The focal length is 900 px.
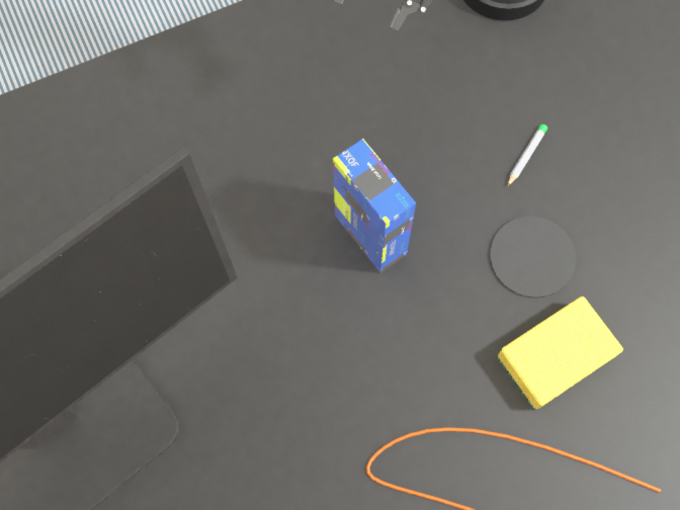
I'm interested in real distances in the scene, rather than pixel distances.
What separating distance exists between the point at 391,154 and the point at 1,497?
587mm

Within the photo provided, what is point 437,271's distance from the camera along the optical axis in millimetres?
1056

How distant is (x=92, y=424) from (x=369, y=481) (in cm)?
30.9

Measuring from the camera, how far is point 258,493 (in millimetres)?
976

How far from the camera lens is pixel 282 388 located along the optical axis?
3.325 feet

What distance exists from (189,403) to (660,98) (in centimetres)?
68.6

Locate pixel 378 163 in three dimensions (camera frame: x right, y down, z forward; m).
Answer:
(0.040, -0.094, 0.926)

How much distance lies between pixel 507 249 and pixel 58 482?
1.855ft

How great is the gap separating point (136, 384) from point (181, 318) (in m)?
0.11

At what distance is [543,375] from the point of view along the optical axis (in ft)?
3.21

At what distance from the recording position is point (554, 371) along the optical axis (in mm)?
980

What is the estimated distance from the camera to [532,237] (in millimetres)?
1065

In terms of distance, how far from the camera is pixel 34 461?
980 millimetres

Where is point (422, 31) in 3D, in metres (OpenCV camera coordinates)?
(0.106, -0.288, 1.163)

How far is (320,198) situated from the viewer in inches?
42.83

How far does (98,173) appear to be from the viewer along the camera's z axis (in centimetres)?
110.1

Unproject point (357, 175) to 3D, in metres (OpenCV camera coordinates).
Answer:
(0.018, -0.081, 0.921)

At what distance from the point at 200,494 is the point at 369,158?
404mm
